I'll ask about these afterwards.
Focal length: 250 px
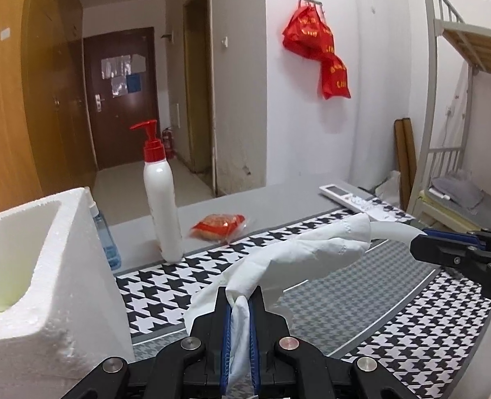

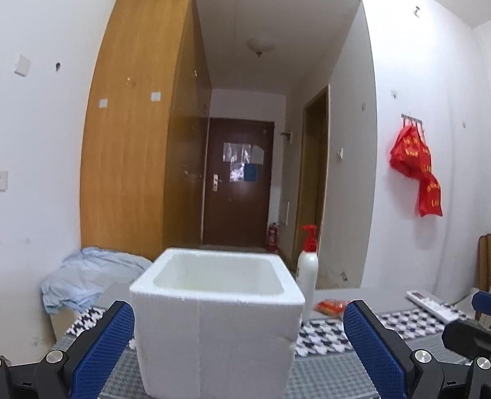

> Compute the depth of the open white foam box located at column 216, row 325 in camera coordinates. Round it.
22 cm.
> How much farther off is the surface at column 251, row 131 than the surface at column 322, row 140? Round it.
144 cm.
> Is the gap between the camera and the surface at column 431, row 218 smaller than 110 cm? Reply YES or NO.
NO.
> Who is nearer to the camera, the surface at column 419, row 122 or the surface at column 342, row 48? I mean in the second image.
The surface at column 419, row 122.
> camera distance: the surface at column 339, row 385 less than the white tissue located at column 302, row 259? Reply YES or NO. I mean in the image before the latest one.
YES.
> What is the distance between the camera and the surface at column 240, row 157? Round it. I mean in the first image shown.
177 cm.
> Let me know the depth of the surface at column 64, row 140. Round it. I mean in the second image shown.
116 cm.
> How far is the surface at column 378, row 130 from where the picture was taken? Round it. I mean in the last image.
140 cm.
